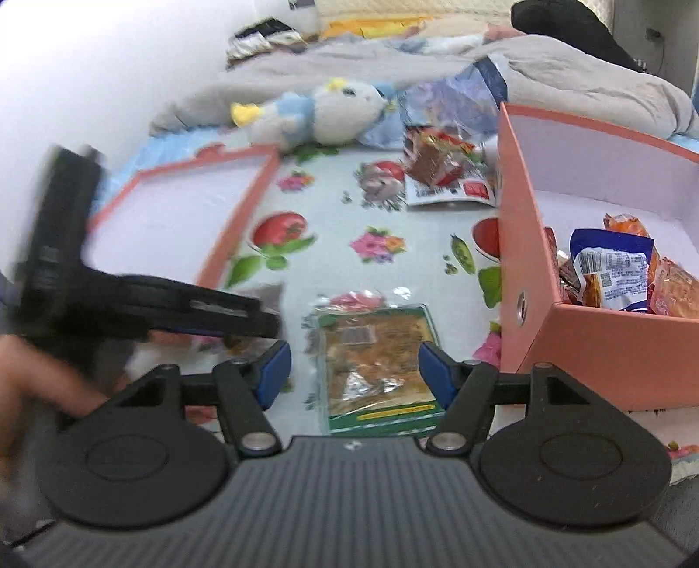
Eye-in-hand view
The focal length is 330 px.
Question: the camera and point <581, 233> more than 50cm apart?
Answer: no

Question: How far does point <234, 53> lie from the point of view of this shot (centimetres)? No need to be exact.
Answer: 147cm

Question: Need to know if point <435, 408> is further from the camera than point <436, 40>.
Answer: no

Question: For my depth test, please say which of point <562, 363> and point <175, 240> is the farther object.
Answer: point <175, 240>

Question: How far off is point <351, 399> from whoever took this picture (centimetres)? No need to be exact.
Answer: 23cm

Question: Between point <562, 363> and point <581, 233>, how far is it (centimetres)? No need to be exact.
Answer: 13cm

